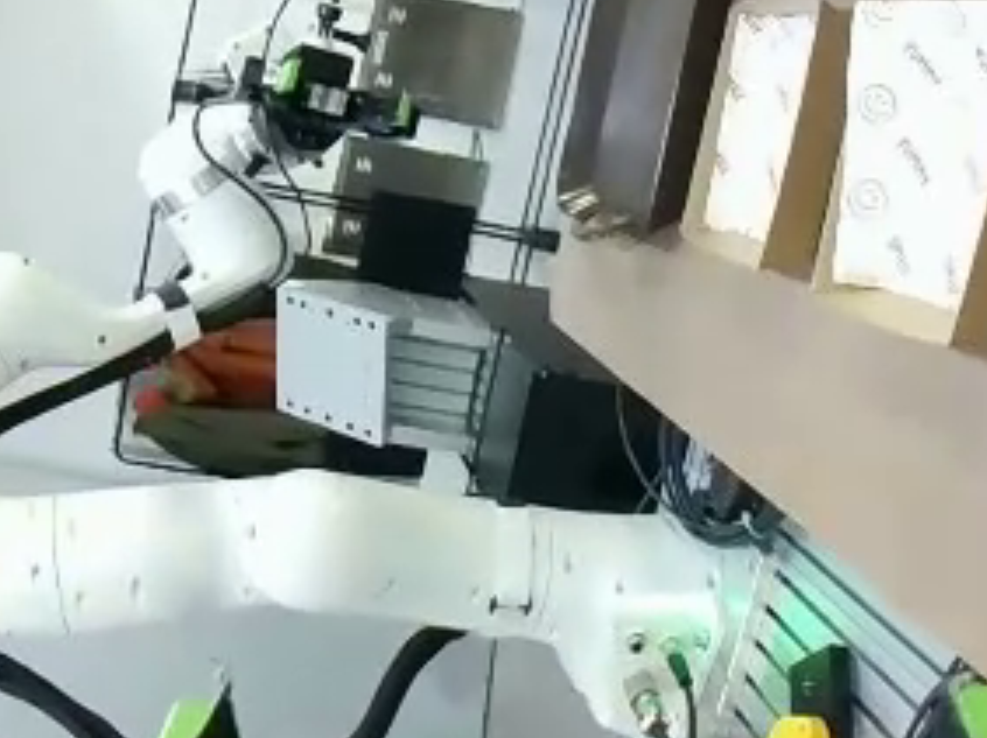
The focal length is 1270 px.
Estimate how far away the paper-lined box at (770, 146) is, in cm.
69.6
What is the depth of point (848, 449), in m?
0.580
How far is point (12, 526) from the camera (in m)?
0.938
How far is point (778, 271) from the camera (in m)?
0.651
